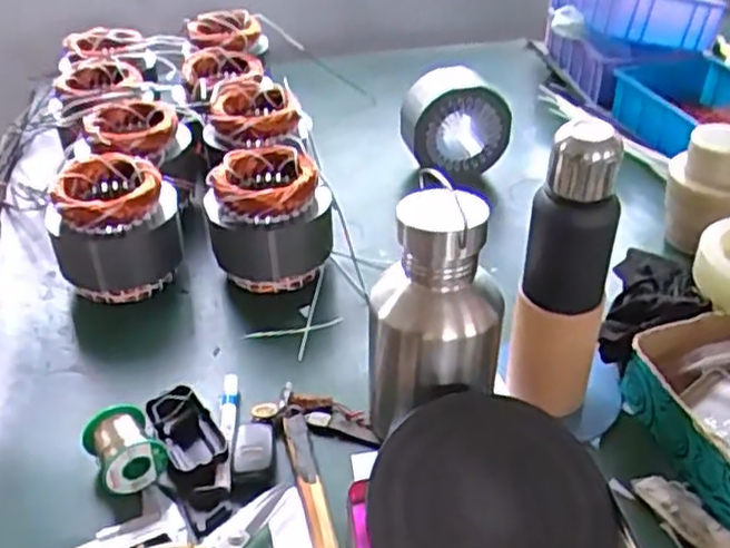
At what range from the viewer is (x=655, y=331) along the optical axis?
805mm

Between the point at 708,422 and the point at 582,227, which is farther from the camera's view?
the point at 708,422

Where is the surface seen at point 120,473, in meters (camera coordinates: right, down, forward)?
(-0.220, 0.180, 0.703)

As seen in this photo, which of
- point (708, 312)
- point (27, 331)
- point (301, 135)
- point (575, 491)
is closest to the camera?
point (575, 491)

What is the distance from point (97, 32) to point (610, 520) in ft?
3.57

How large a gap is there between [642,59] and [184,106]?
804 millimetres

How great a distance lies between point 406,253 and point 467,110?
53.6 cm

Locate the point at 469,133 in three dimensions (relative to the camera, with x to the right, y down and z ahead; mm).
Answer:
(157, -212, 1174)

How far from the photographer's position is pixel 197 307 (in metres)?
0.97

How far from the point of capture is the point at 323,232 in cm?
95.5

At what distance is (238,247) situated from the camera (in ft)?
3.03

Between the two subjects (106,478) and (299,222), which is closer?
(106,478)

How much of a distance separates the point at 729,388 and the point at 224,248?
57.2 centimetres

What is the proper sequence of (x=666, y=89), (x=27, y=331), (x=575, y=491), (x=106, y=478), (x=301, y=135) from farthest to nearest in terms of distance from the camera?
1. (x=666, y=89)
2. (x=301, y=135)
3. (x=27, y=331)
4. (x=106, y=478)
5. (x=575, y=491)

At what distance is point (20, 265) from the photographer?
3.410 ft

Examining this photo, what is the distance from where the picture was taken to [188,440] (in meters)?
0.78

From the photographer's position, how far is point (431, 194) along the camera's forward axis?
2.270 ft

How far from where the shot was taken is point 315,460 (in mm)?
747

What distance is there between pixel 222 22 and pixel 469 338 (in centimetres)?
92.1

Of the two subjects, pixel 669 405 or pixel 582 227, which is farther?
pixel 669 405

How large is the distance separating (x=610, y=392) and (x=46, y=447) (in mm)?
581

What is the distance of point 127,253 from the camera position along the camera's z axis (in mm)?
937

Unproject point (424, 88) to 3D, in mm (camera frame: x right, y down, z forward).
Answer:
(89, -277, 1163)
